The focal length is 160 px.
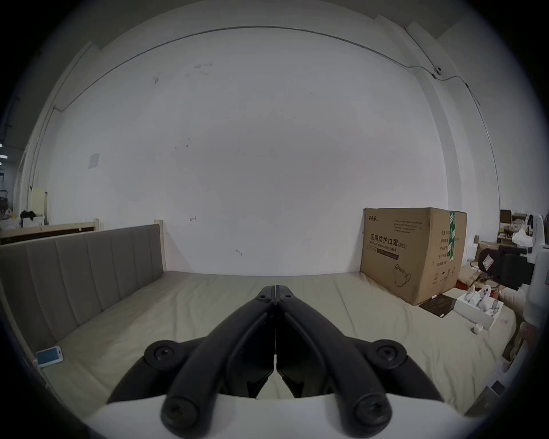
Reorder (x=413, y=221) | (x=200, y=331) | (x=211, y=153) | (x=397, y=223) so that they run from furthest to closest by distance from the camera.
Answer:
(x=211, y=153)
(x=397, y=223)
(x=413, y=221)
(x=200, y=331)

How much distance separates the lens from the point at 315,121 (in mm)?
1082

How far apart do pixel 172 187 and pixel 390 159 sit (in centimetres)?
179.6

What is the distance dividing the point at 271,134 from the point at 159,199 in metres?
0.965

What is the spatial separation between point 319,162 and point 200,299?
1.143 meters

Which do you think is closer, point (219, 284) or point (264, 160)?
point (219, 284)

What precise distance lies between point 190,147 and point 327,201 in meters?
1.087

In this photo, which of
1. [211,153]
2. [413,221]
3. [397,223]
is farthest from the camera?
[211,153]

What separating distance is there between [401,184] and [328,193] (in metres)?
0.766

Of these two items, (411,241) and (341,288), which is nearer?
(411,241)

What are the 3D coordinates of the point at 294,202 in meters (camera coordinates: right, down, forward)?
(0.135, -0.123, 1.099)

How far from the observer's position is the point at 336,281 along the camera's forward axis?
977mm

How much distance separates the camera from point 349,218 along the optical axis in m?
1.136

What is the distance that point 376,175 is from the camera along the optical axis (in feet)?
3.716

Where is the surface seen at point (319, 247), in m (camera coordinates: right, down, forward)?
(0.318, 0.194, 1.126)

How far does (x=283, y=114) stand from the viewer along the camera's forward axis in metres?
1.063

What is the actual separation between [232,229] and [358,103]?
1.518 meters

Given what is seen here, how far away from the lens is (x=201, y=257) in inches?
41.98

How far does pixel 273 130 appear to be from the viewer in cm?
106.4

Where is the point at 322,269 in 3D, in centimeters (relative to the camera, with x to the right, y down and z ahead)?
(35.4, 36.6, 113.5)

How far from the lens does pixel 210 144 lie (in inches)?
40.77

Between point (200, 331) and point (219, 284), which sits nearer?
point (200, 331)

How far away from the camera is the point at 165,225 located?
3.397 ft
